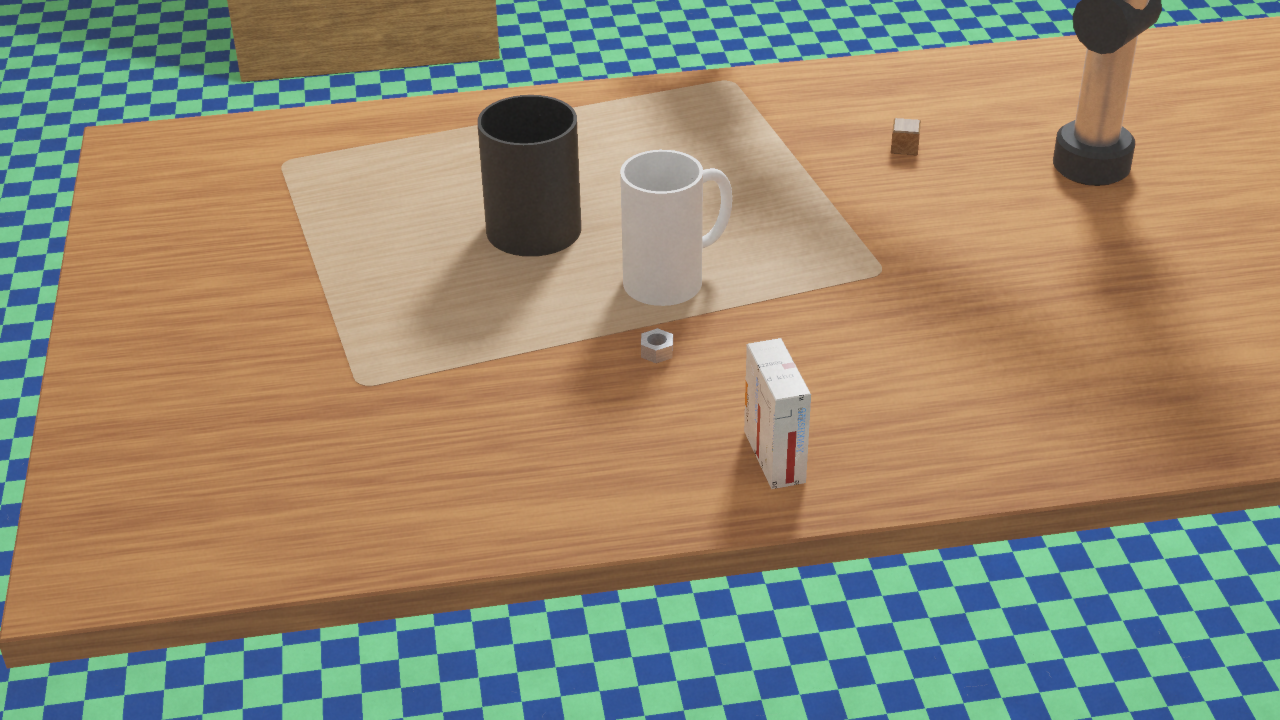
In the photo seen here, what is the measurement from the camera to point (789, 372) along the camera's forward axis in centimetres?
127.6

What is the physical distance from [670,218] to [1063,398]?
1.134ft

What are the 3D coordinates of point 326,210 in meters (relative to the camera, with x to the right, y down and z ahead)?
(-0.288, -0.137, 1.611)

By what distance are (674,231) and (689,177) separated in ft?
0.189

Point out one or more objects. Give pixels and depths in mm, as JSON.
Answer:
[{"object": "nut", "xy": [656, 345], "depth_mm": 1423}, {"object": "cube", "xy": [905, 136], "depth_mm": 1663}]

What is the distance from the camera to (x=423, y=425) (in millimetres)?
1368

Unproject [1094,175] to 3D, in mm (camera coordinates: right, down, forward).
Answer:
(419, -170, 1617)

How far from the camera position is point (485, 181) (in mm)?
1527

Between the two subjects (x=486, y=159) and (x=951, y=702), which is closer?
(x=486, y=159)

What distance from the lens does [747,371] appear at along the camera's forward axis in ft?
4.316

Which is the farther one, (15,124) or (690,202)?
(15,124)

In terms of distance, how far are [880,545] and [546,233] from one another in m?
0.439

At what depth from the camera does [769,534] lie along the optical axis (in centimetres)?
126.6

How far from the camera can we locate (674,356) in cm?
143.3

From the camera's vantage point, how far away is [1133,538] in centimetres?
259.6

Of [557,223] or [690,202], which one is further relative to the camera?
[557,223]

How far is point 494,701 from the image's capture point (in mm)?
2365

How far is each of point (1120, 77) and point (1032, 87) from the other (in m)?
0.207
